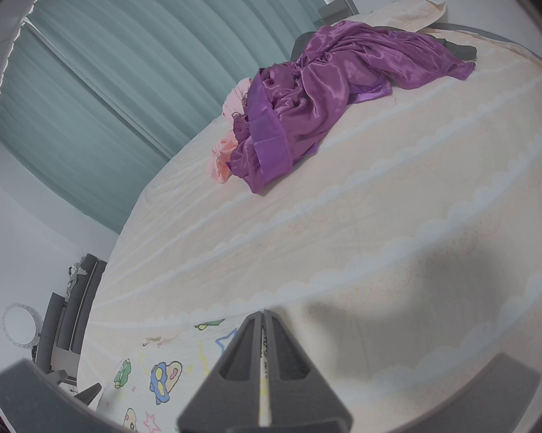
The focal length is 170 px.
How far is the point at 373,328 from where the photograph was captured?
0.279ft

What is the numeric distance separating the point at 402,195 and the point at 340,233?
60 millimetres

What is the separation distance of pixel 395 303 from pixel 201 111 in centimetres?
154.6

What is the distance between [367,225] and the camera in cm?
12.6

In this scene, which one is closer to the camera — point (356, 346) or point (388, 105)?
point (356, 346)

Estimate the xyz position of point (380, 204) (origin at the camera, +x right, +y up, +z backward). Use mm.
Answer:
(90, 11, -129)

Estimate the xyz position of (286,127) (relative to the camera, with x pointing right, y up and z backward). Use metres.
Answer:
(0.019, 0.106, -0.193)

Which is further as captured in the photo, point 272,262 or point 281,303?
point 272,262

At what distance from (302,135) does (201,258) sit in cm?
20.7

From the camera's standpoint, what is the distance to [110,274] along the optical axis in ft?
1.748

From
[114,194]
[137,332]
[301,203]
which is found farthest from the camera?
[114,194]

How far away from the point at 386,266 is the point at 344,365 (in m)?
0.069

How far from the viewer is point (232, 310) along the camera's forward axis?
0.479ft

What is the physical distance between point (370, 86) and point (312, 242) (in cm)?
26.4

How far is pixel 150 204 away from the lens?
66.4 centimetres

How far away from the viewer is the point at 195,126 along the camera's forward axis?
4.124 ft

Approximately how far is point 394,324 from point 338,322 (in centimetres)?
3.6

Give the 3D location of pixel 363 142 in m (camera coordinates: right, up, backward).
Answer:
(0.106, 0.084, -0.176)

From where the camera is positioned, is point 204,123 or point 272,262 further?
point 204,123

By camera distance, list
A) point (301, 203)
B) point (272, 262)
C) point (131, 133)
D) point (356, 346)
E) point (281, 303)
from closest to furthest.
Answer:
point (356, 346) < point (281, 303) < point (272, 262) < point (301, 203) < point (131, 133)

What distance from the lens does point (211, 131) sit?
0.731 metres

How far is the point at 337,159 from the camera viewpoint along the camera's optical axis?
18.5 centimetres

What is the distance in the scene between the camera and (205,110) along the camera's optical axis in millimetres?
1187
